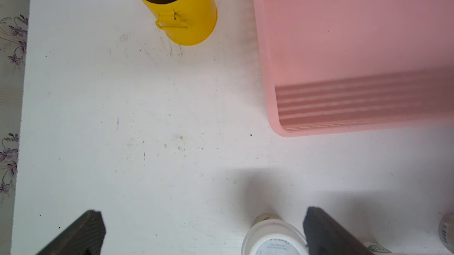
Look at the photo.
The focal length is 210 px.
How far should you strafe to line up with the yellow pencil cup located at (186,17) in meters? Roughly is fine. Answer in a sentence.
The left/right gap between the gripper fingers and the yellow pencil cup located at (186,17) measures 0.02 metres to the left.
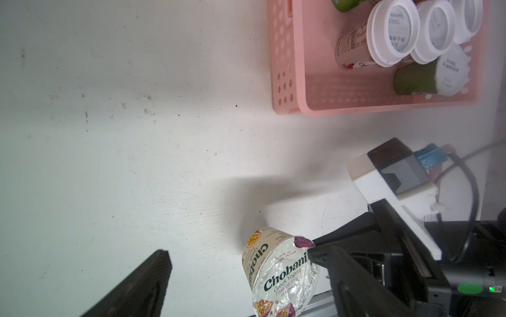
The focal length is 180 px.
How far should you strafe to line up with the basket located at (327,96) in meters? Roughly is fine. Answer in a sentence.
The left/right gap between the gripper fingers and the basket located at (327,96) measures 0.12 metres to the right.
